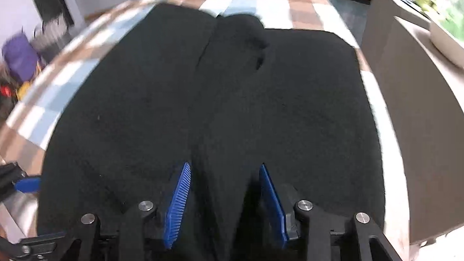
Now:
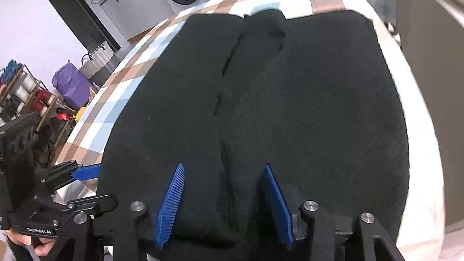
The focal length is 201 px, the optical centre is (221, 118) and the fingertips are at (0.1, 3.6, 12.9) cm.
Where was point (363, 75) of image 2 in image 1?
[345, 101]
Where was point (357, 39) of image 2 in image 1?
[341, 65]
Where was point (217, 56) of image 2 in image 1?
[187, 52]
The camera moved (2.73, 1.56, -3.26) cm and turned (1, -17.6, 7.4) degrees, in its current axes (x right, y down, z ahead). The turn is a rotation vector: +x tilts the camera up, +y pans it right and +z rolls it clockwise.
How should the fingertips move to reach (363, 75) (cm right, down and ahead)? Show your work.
Match in image 1: (345, 101)
Lens distortion: too large to triangulate
Depth ≈ 16.1 cm
Right of the camera ≈ 14.3 cm
Down from the camera ≈ -4.3 cm
From the fingertips = (right, down, depth) − fingertips = (14.3, -4.3, 16.1) − (0.1, 3.6, 12.9) = (14.2, -7.9, 3.2) cm
If I closed now, would that point be between the fingertips? no
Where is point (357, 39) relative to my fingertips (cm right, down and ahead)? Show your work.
Match in image 1: (341, 65)
Lens distortion: too large to triangulate
Depth ≈ 18.7 cm
Right of the camera ≈ 16.4 cm
Down from the camera ≈ -9.6 cm
From the fingertips = (right, down, depth) − fingertips = (16.4, -9.6, 18.7) − (0.1, 3.6, 12.9) = (16.3, -13.2, 5.8) cm
If I closed now, would that point be between the fingertips? no
